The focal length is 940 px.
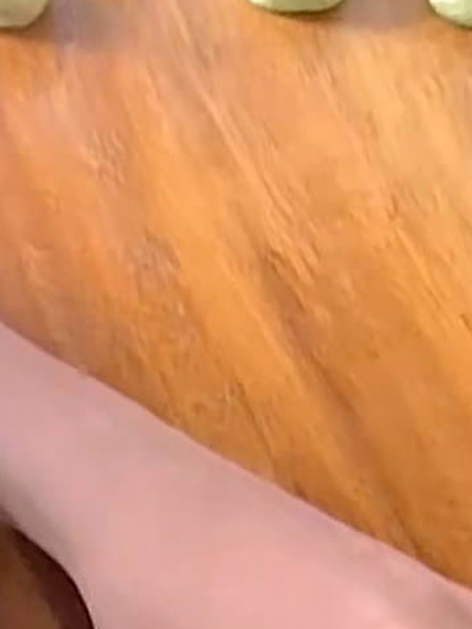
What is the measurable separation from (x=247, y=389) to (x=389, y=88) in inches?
6.09

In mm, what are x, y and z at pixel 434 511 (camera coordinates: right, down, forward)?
(63, 63, 295)

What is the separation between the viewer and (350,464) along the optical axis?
302mm

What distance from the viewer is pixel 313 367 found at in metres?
0.316

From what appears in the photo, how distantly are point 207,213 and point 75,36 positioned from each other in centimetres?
10.9

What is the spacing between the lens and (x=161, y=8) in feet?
1.357

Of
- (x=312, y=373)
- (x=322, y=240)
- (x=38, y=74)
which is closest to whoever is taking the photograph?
(x=312, y=373)

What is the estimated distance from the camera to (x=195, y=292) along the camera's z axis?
1.100ft

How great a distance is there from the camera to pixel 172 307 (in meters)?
0.330

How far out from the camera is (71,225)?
0.343 metres

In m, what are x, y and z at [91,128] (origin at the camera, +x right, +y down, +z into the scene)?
(-0.056, -0.071, 0.373)

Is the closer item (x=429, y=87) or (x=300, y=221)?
(x=300, y=221)

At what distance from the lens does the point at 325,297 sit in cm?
32.8

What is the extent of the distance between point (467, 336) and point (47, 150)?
170mm

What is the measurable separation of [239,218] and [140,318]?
5.7cm

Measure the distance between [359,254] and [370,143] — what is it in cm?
5.6

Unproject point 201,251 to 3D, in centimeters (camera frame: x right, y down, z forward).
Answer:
(-1.2, -2.2, 34.3)

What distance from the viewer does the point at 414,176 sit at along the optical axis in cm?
37.0

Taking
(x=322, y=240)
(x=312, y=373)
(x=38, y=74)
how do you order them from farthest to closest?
(x=38, y=74)
(x=322, y=240)
(x=312, y=373)

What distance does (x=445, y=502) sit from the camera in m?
0.296

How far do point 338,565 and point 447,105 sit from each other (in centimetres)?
23.9

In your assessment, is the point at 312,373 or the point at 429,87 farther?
the point at 429,87
